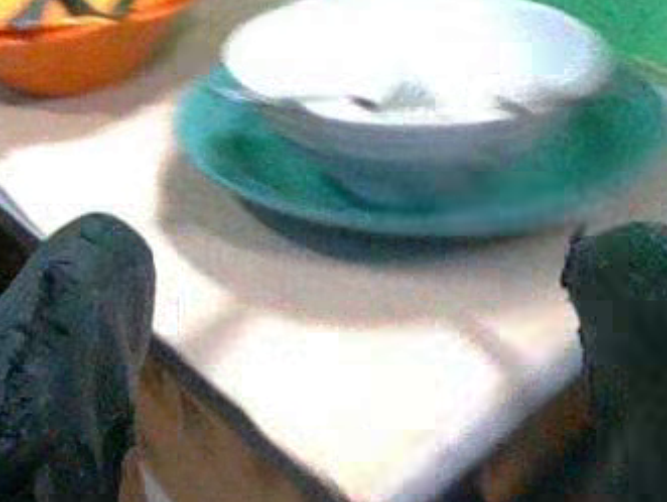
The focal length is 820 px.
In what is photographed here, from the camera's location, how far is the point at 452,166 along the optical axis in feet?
0.946

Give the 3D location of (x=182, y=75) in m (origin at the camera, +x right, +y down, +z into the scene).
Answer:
(-0.090, -0.105, 0.481)

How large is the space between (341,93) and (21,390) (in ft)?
1.065

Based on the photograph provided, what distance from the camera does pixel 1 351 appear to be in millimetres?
67

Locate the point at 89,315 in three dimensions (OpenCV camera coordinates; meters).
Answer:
(-0.023, 0.006, 0.077)

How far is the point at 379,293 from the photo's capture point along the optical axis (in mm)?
297

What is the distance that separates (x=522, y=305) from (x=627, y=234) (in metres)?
0.199

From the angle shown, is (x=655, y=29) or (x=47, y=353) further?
(x=655, y=29)

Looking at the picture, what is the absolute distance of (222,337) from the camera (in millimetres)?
282

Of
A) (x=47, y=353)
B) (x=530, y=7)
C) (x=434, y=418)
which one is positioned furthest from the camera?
(x=530, y=7)

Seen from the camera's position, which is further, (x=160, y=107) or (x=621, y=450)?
(x=160, y=107)

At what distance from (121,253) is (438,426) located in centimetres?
17.1

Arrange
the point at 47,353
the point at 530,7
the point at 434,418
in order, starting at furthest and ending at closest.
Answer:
the point at 530,7 > the point at 434,418 > the point at 47,353

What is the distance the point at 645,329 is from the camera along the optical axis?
0.275ft

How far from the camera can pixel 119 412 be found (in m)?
0.085

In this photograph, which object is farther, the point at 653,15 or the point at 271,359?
the point at 653,15

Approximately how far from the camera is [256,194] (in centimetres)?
30.5

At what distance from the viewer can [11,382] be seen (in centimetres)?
6.5

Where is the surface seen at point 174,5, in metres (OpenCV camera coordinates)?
(-0.088, -0.136, 0.439)

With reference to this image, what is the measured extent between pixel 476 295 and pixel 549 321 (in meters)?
0.027

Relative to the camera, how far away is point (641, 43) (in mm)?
428

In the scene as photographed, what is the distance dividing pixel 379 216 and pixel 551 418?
8.7 centimetres

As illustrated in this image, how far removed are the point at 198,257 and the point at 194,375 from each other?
0.064 meters
